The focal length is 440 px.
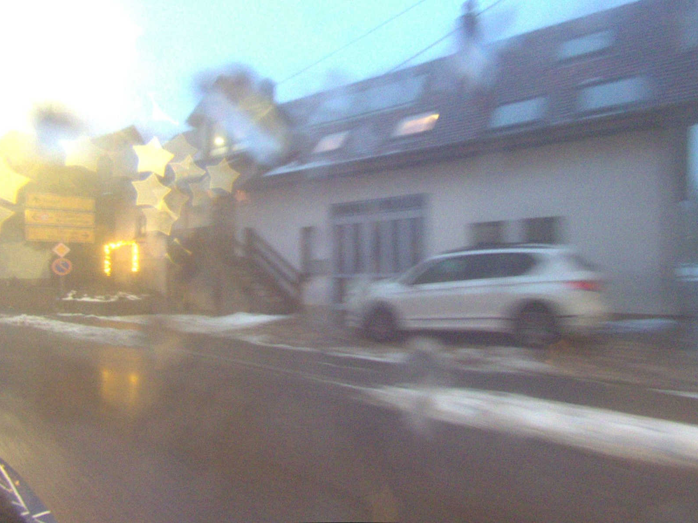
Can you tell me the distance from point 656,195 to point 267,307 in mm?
8844

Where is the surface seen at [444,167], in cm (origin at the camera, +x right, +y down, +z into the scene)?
(231, -221, 1044)

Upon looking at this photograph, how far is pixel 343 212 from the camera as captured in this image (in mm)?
12056

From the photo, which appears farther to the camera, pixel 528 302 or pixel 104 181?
pixel 104 181

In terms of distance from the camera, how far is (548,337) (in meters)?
6.83

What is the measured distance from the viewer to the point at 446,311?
760 centimetres

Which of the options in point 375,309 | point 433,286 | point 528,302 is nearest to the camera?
point 528,302

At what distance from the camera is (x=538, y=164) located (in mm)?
9332

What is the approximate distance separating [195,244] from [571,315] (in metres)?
10.2

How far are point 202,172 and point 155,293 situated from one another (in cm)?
573

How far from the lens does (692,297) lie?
7884mm

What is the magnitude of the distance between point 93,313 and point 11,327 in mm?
2066

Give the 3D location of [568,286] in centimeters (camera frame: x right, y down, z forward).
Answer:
(340, 38, 671)

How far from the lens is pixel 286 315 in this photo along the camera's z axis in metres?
12.6

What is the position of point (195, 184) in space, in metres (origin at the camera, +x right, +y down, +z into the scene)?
(-4.55, -2.24, 12.93)

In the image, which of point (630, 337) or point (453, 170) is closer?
point (630, 337)

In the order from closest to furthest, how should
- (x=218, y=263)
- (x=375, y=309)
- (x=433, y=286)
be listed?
(x=433, y=286) → (x=375, y=309) → (x=218, y=263)

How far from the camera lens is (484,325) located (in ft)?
24.0

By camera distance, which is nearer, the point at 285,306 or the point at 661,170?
the point at 661,170

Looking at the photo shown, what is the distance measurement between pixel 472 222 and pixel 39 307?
15.7 m

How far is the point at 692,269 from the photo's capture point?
311 inches

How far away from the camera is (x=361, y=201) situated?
38.2 ft

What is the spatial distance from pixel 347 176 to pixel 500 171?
381cm
